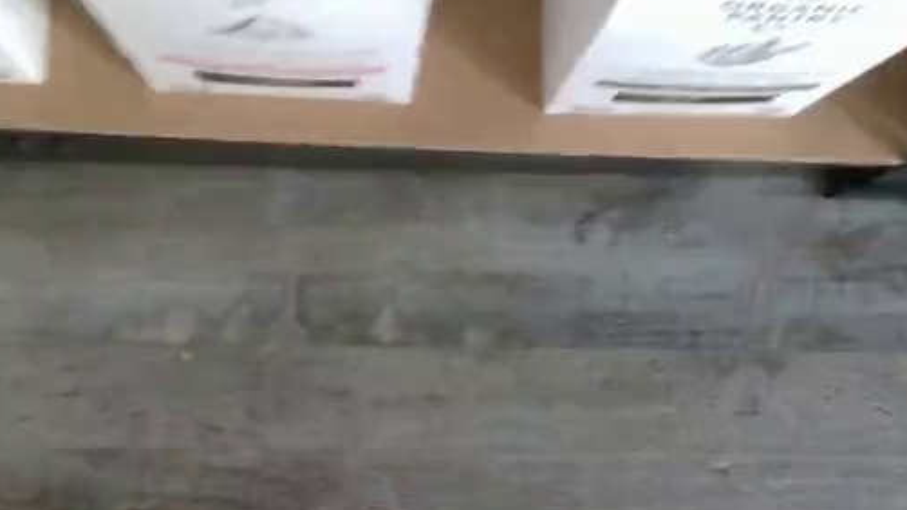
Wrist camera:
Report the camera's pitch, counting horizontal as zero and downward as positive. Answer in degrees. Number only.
81

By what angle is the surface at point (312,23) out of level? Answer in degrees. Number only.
89

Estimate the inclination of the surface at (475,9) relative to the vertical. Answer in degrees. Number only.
87

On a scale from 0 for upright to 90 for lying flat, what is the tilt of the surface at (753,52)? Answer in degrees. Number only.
2

